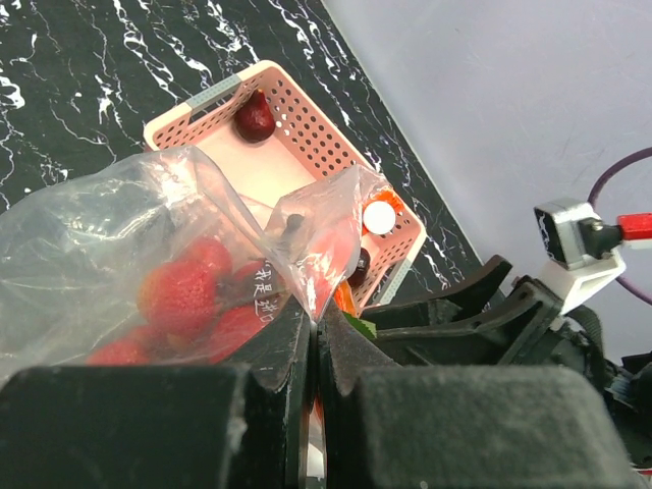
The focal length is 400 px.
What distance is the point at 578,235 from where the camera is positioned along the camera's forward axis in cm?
23.8

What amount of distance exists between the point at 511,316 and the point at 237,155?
0.377 metres

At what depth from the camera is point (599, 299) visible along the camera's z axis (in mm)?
645

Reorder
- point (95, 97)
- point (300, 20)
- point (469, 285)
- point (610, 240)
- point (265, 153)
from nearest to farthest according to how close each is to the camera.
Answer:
point (610, 240), point (469, 285), point (95, 97), point (265, 153), point (300, 20)

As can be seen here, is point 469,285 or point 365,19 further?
point 365,19

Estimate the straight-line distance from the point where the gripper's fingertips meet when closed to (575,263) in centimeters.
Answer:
17.9

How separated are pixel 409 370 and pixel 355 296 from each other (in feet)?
1.519

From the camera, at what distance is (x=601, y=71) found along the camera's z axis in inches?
20.99

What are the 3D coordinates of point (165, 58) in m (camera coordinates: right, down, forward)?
(-0.193, -0.238, 0.499)

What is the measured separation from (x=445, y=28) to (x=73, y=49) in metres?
0.542

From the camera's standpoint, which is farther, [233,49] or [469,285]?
[233,49]

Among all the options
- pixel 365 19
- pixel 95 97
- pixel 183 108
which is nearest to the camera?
pixel 183 108

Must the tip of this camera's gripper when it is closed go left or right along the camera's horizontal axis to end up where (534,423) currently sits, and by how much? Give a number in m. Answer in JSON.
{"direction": "right", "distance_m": 0.018}

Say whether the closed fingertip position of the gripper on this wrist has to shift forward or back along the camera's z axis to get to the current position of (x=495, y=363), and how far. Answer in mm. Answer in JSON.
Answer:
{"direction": "forward", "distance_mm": 94}

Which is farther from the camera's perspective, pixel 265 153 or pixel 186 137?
pixel 265 153

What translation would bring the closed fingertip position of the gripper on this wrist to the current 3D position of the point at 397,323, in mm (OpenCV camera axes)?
(61, 38, 152)

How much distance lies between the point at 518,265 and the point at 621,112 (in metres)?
0.279

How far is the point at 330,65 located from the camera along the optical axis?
67.1 cm

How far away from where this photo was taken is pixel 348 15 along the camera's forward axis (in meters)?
0.759

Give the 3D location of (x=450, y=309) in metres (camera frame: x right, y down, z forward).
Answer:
(0.099, 0.046, 0.299)

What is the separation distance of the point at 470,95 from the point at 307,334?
26.41 inches

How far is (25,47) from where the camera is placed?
16.20 inches

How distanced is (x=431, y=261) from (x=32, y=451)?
24.95 inches

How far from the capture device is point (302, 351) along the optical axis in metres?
0.089

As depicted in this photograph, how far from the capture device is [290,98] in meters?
0.496

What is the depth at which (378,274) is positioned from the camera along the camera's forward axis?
501mm

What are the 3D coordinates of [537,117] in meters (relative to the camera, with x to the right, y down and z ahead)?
(0.333, -0.198, 0.603)
